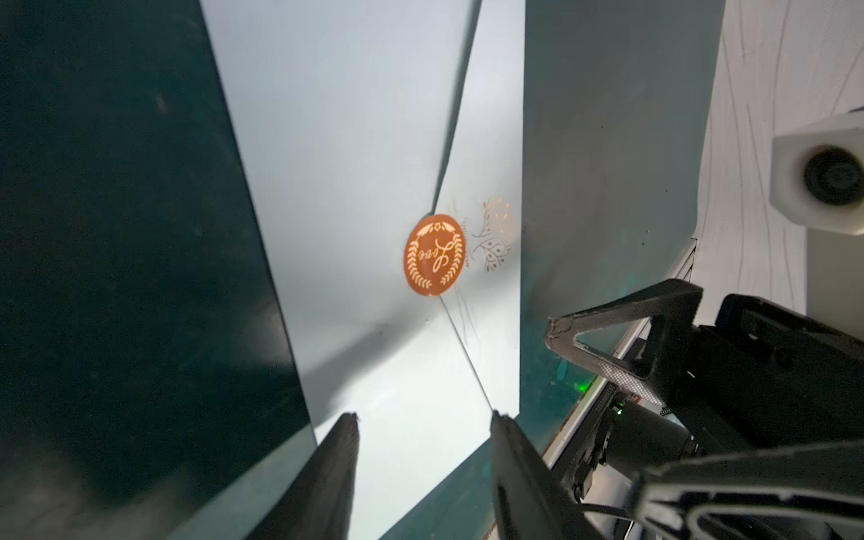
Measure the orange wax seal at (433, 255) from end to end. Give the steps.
True span ≈ 3.0 cm
Opposite edges: (431, 295), (437, 215)
Apparent span = √((437 − 431)² + (295 − 215)²) = 80 px
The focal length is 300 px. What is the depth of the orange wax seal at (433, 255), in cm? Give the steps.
Depth = focal length × true span / apparent span = 300 × 3.0 / 80 = 11.2 cm
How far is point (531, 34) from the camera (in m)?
0.124
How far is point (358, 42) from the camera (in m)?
0.081
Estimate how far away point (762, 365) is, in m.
0.142
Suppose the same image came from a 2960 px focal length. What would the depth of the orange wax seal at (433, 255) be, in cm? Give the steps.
Depth = focal length × true span / apparent span = 2960 × 3.0 / 80 = 111.0 cm
